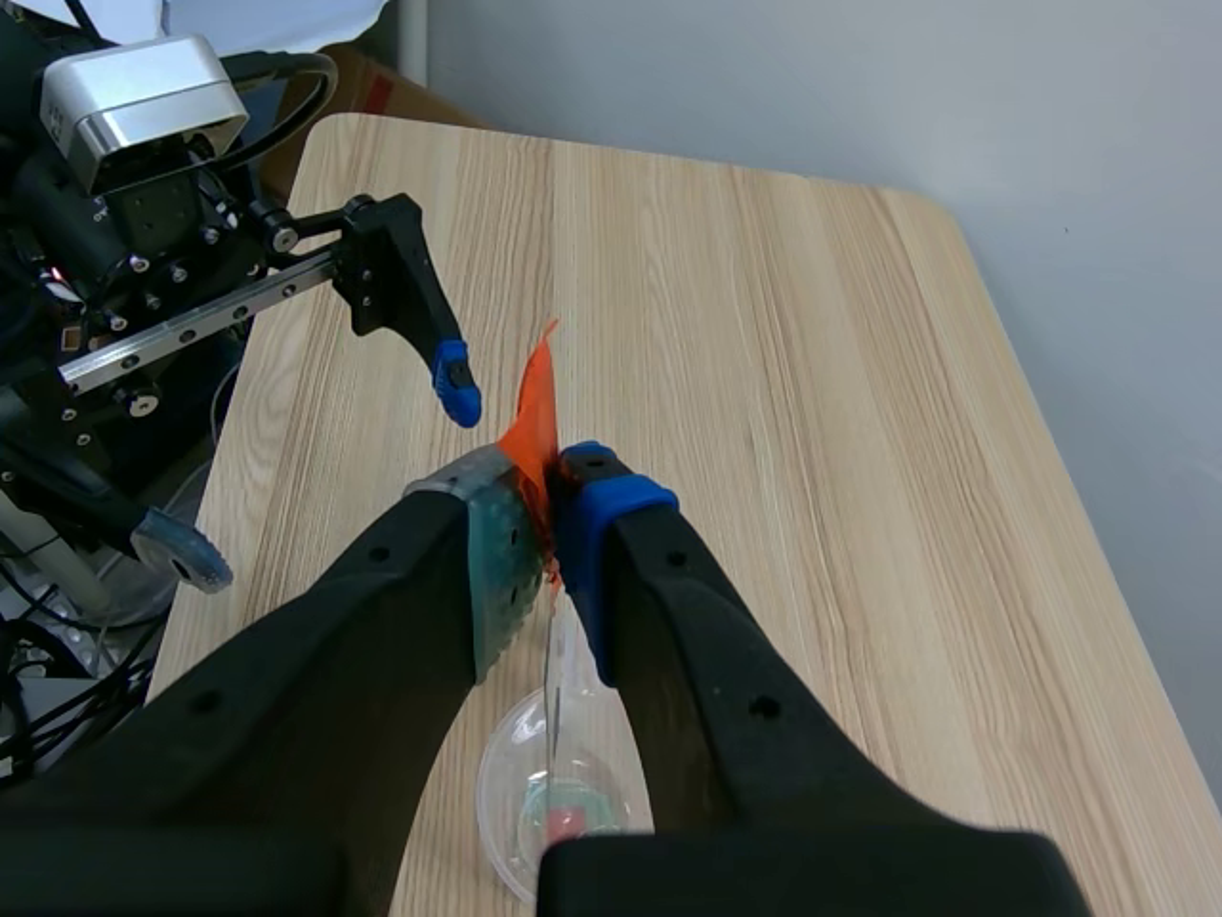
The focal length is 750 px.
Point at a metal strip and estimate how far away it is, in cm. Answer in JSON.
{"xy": [107, 363], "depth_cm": 24.2}
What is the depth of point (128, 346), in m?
0.25
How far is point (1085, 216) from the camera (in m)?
0.68
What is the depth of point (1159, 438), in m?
0.76
